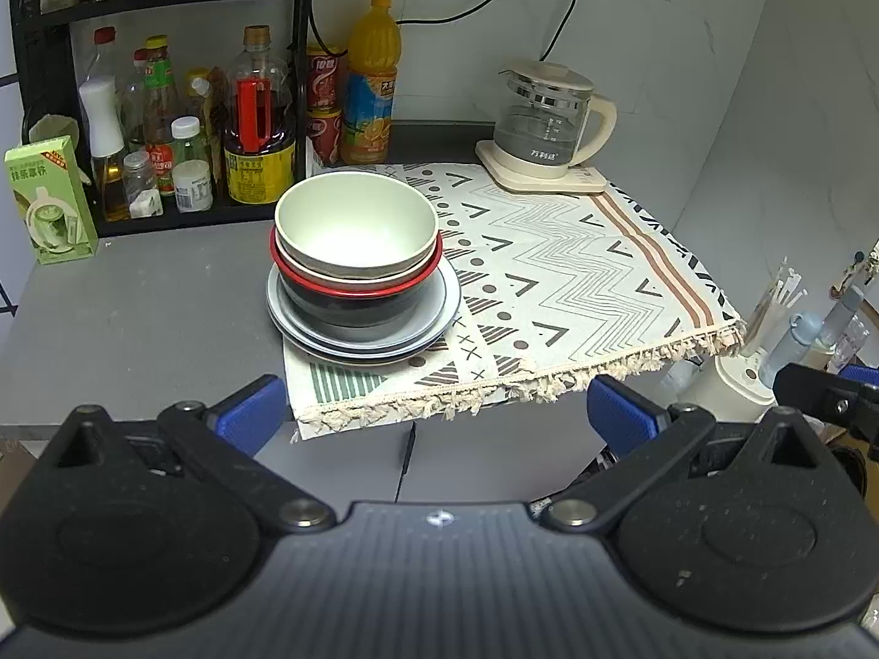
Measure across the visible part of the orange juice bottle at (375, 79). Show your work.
Real size: about 7.1 cm
Endpoints: (348, 77), (395, 81)
Size in the image = sqrt((395 - 348)^2 + (81 - 77)^2) = 47 px
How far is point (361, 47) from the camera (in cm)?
61.2
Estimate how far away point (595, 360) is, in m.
0.506
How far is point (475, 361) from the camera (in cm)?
46.5
